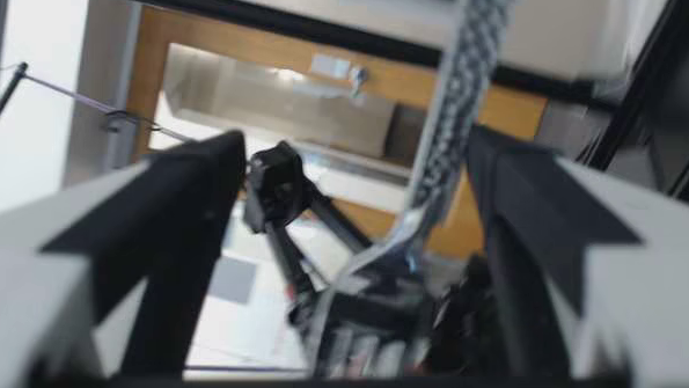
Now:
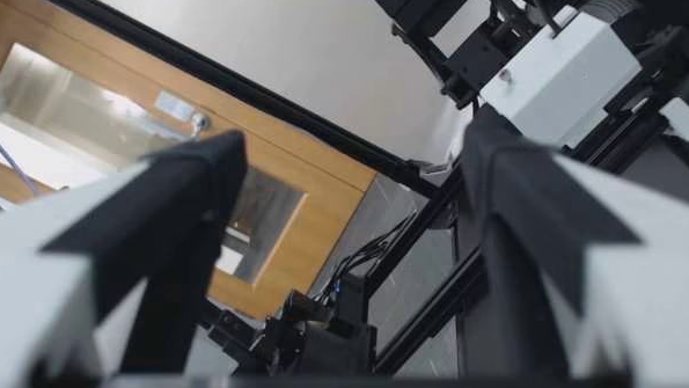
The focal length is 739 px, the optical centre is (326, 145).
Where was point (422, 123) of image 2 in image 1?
[583, 29]
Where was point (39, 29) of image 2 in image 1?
[189, 24]
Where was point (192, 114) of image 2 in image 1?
[350, 68]
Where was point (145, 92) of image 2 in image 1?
[299, 59]
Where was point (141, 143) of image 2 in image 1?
[310, 107]
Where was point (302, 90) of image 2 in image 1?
[434, 28]
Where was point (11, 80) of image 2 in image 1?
[181, 76]
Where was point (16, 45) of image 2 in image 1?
[172, 45]
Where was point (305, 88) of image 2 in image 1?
[436, 24]
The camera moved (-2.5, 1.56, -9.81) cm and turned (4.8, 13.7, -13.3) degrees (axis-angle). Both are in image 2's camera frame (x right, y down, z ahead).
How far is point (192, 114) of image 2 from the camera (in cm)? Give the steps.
In image 1: (350, 68)
Lens distortion: small
With the camera's turn undone = (350, 68) rotated by (-4.8, -13.7, 13.3) degrees = (183, 116)
Shift in x = 183 − 192 = -9 px, too small to triangulate
Estimated depth ≈ 418.8 cm
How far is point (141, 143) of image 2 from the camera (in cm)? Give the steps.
In image 1: (310, 107)
Lens distortion: small
With the camera's turn undone = (310, 107) rotated by (-4.8, -13.7, 13.3) degrees = (133, 145)
Shift in x = 133 − 141 = -8 px, too small to triangulate
Estimated depth ≈ 427.9 cm
